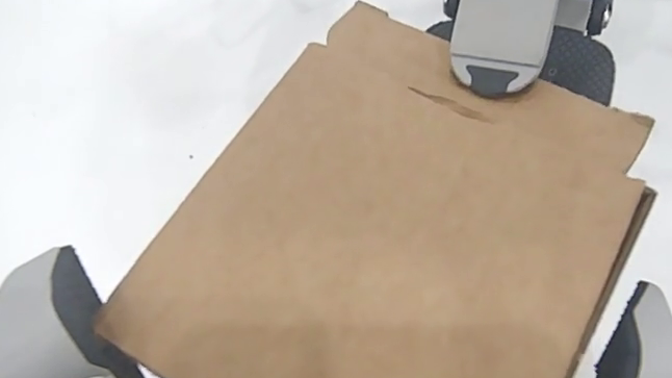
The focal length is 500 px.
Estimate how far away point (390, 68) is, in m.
0.116
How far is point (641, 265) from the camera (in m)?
0.176
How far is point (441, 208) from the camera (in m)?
0.101
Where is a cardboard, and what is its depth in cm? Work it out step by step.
Position in the image: (382, 282)
Edges: (232, 142), (576, 360)
Size in pixels = √((576 − 232)² + (360 − 142)²) = 407 px
Real size ≈ 8.4 cm
Depth = focal length × real size ÷ size in pixels = 500 × 8.4 ÷ 407 = 10.3 cm
